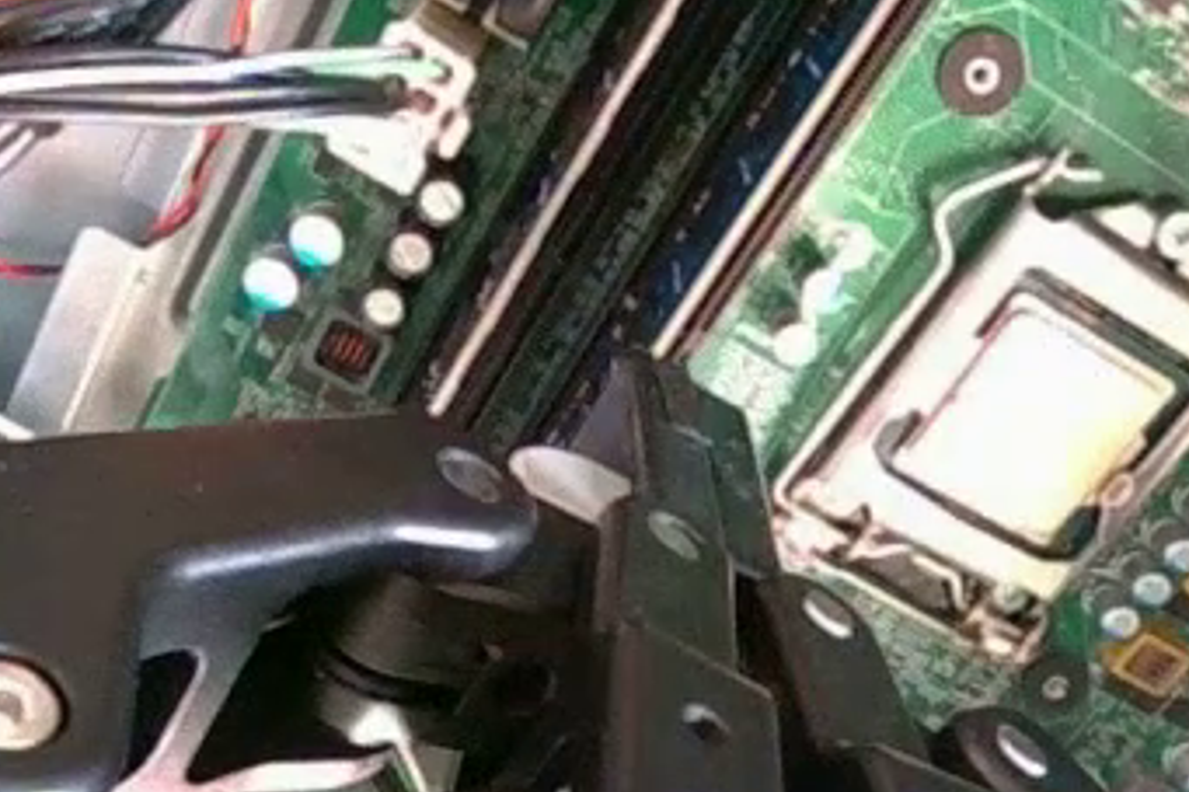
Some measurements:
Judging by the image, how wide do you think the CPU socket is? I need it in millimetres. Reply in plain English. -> 66 mm wide.
